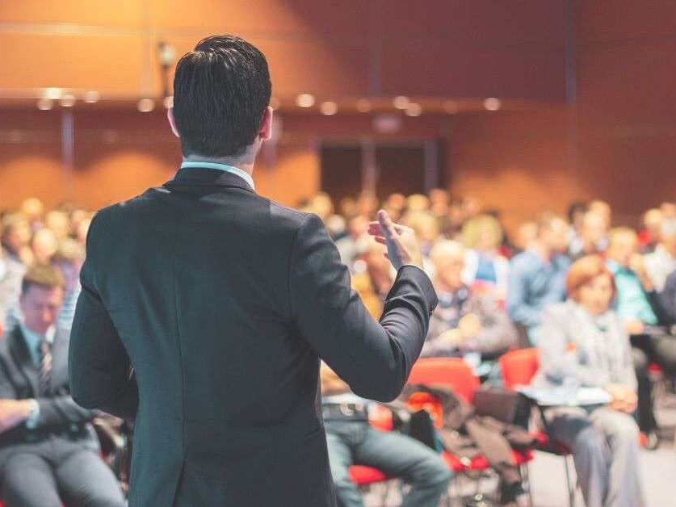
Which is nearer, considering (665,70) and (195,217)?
(195,217)

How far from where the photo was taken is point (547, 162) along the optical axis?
1600cm

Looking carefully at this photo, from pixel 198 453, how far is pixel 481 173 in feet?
51.6

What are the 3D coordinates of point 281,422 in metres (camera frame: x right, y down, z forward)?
(-0.09, 0.27, 1.83)

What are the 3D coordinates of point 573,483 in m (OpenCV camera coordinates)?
(1.41, 1.38, 6.95)

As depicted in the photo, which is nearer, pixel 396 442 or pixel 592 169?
pixel 396 442

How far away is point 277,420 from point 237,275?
0.24 metres

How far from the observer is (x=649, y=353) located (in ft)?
27.4

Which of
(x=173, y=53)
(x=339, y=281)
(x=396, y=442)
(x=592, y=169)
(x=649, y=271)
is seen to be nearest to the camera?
(x=339, y=281)

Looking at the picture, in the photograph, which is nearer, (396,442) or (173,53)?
(396,442)

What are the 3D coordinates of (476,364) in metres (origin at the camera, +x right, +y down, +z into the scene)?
(0.80, 0.64, 6.69)

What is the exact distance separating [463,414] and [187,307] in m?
3.93

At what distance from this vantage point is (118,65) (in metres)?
12.3

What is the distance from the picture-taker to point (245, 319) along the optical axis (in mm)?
1787

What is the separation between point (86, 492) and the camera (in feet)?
14.6

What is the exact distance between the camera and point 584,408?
5.84m

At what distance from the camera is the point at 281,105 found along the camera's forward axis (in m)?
14.6

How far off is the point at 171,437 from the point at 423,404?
156 inches

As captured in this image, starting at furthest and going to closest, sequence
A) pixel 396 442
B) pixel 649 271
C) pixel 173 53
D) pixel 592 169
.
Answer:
pixel 592 169, pixel 173 53, pixel 649 271, pixel 396 442

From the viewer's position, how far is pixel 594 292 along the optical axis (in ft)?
19.6

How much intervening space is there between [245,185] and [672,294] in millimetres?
7283

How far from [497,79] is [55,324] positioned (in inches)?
400

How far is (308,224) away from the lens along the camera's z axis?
1815mm
